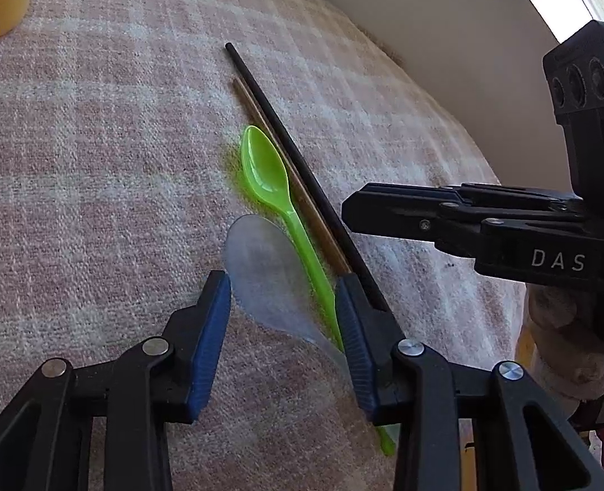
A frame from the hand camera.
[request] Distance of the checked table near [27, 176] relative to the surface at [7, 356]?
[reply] about 6.2 cm
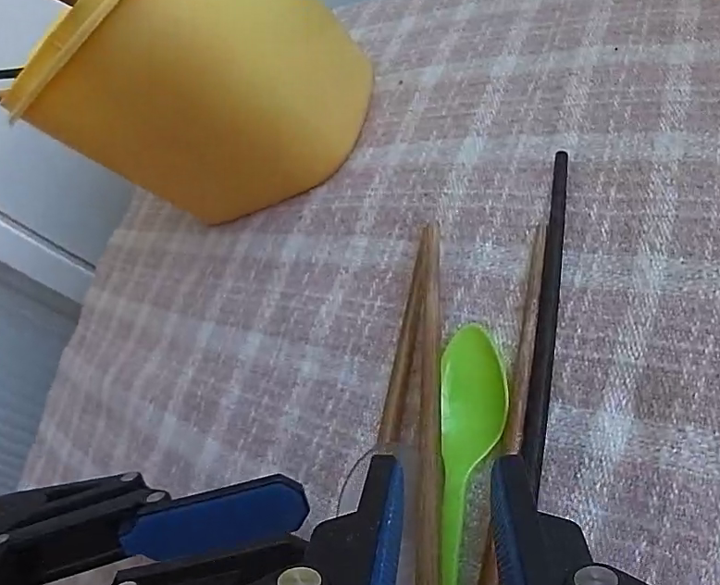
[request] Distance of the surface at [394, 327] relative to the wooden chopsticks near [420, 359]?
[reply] about 2.0 cm
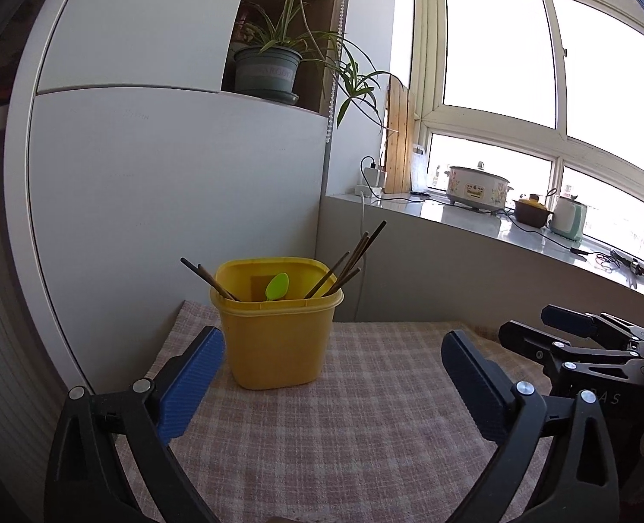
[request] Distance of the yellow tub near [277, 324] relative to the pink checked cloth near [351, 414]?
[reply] about 14.8 cm
